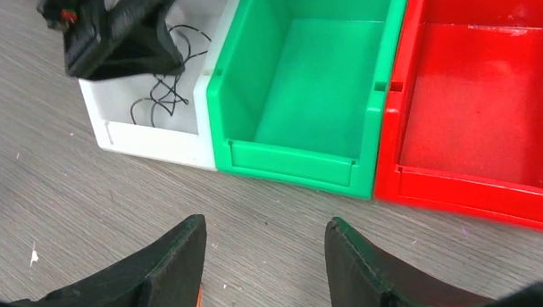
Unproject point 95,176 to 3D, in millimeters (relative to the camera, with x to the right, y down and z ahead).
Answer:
(-172, 22, 374)

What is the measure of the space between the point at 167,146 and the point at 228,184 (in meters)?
0.059

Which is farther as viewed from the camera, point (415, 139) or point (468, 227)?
point (415, 139)

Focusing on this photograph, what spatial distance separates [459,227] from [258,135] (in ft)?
0.566

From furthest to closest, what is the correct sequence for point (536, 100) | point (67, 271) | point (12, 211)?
1. point (12, 211)
2. point (67, 271)
3. point (536, 100)

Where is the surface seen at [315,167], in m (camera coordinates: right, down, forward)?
(0.031, 0.010, 0.269)

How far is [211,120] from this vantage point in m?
0.283

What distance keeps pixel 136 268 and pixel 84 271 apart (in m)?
0.290

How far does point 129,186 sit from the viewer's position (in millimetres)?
358

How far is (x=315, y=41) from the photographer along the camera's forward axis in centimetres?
36.0

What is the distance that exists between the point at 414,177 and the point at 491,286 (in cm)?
9.0

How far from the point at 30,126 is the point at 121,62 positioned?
0.238 meters

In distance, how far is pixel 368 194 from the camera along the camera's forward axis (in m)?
0.261

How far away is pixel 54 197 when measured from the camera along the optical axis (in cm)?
37.7

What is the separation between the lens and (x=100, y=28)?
0.219 meters

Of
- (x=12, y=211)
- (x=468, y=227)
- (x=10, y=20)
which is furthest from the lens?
(x=10, y=20)

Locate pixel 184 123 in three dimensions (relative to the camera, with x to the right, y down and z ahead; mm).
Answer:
(-82, -28, 364)

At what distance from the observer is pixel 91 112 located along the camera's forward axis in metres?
0.330

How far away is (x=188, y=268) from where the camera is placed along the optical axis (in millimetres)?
116

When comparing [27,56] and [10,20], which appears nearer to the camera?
[27,56]

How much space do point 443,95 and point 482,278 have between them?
0.141 m

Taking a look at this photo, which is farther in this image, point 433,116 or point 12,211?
point 12,211

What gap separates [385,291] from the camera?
7.4cm
